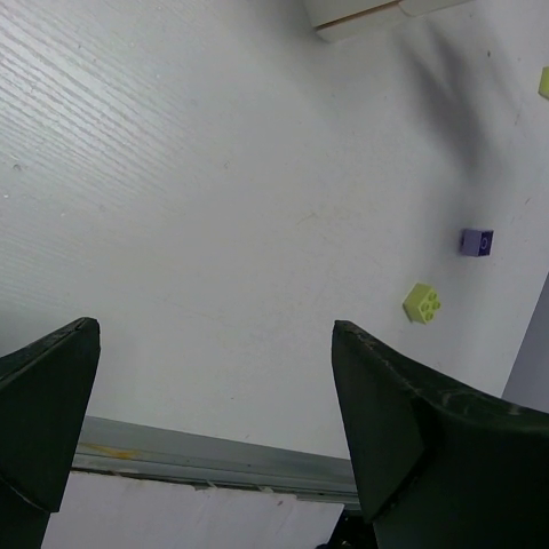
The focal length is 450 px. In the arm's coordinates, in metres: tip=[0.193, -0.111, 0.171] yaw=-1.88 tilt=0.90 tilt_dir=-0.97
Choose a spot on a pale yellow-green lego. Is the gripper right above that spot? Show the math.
Pale yellow-green lego: pixel (422, 303)
Spot straight below the gripper: (61, 260)
Offset right in the picture ≈ 0.376 m
Offset up in the picture ≈ -0.086 m
Picture right, in the arm's axes = (cos(yaw), sin(yaw)) = (cos(-1.88), sin(-1.88)) = (-0.304, -0.953)
Picture up, in the arm's axes = (-sin(yaw), cos(yaw)) = (0.953, -0.304)
Move = offset right * picture right + offset up * picture up = 0.376 * (-0.304, -0.953) + (-0.086) * (0.953, -0.304) = (-0.196, -0.332) m
Goal = tip + move = (0.193, -0.111) + (-0.196, -0.332) = (-0.003, -0.443) m
Length of the move = sqrt((-0.196)^2 + (-0.332)^2) = 0.386 m
Lined up (within 0.02 m)? 0.386 >= 0.02, so no
